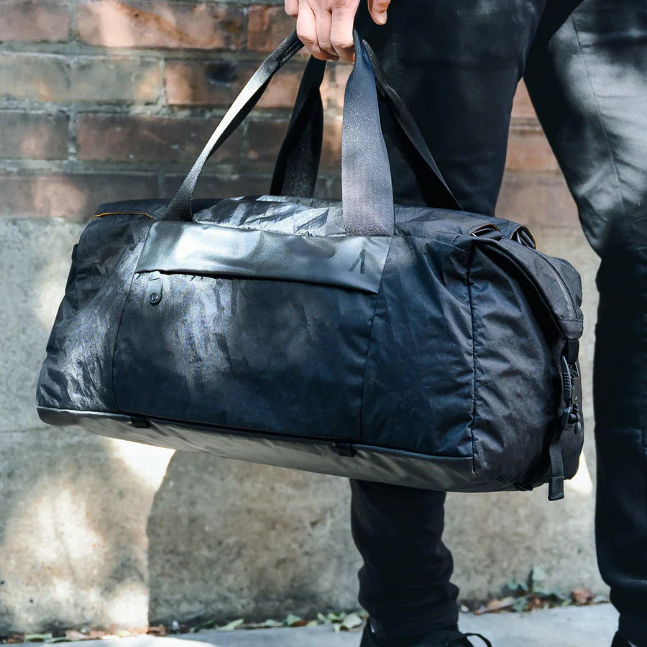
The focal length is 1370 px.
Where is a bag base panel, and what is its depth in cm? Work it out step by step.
Location: (288, 450)
Edges: (40, 414), (515, 486)
Apparent size = √((515 - 40)² + (486 - 414)²) = 480 px
Real size ≈ 47.6 cm
Distance from the camera = focal length · real size / apparent size = 1370 · 47.6 / 480 = 135.9 cm
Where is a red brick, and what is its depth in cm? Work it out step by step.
Location: (149, 139)
Edges: (77, 136), (239, 143)
Apparent size = √((239 - 77)² + (143 - 136)²) = 162 px
Real size ≈ 20.4 cm
Distance from the camera = focal length · real size / apparent size = 1370 · 20.4 / 162 = 172.5 cm
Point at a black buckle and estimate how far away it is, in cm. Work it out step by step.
Location: (569, 395)
Edges: (564, 353), (572, 430)
Apparent size = √((572 - 564)² + (430 - 353)²) = 77 px
Real size ≈ 7.6 cm
Distance from the camera = focal length · real size / apparent size = 1370 · 7.6 / 77 = 135.2 cm
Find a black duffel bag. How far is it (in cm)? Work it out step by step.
Location: (326, 318)
Edges: (67, 283), (576, 352)
Apparent size = √((576 - 67)² + (352 - 283)²) = 514 px
Real size ≈ 50.3 cm
Distance from the camera = focal length · real size / apparent size = 1370 · 50.3 / 514 = 134.1 cm
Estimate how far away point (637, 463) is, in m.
1.517
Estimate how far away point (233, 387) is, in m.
1.344
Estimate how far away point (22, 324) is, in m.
1.720
